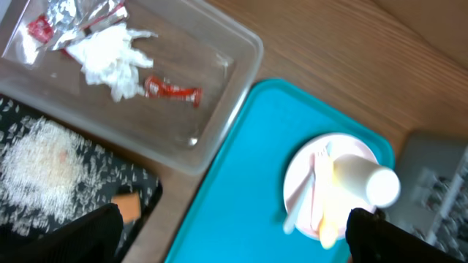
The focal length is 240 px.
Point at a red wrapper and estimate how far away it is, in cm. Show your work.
Location: (158, 90)
Opposite edges: (144, 85), (200, 99)
Size in the image = √((200 - 144)² + (99 - 85)²) = 58 px
Real size ≈ 8.0 cm
Depth = focal length × real size / size in the image = 240 × 8.0 / 58 = 33.1 cm
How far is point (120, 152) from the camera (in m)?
0.36
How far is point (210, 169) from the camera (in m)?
0.39
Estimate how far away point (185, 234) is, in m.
0.38
